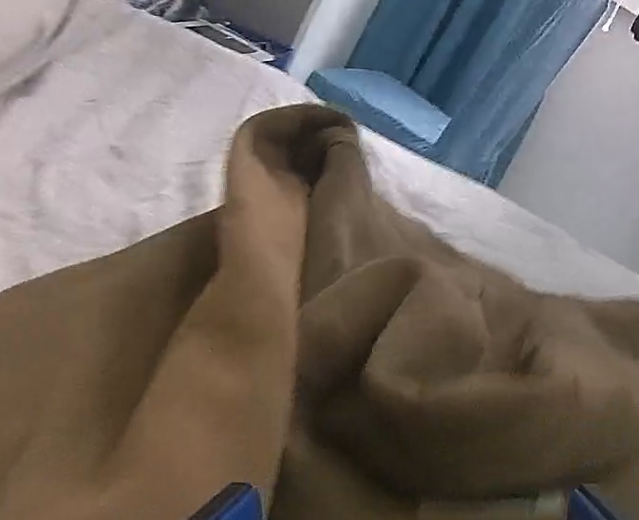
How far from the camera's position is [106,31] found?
0.77 m

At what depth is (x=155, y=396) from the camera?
0.28 metres

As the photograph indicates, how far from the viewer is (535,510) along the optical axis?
0.33 meters

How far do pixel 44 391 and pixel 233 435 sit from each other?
0.292ft

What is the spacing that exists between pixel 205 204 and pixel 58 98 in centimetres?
19.0

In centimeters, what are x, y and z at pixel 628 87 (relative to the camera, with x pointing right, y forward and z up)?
(99.6, 216.3, 59.4)

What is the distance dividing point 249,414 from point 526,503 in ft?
0.50

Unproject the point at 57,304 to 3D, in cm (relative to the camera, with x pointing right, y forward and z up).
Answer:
(-12.9, 33.3, -1.9)

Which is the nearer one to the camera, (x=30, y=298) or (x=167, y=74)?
(x=30, y=298)

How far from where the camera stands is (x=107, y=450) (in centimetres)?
27.6

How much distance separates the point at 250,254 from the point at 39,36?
0.48 m

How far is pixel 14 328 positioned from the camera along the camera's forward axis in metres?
0.31

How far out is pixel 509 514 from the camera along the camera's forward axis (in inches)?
12.81

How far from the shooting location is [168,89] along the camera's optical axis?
0.73 metres

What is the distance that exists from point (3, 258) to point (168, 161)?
0.22 metres

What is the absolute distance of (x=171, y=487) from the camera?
248mm

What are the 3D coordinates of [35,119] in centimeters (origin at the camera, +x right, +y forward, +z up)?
(-25.8, 60.1, 13.0)

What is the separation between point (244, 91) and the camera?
793mm

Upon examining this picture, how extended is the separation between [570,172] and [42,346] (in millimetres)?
2250
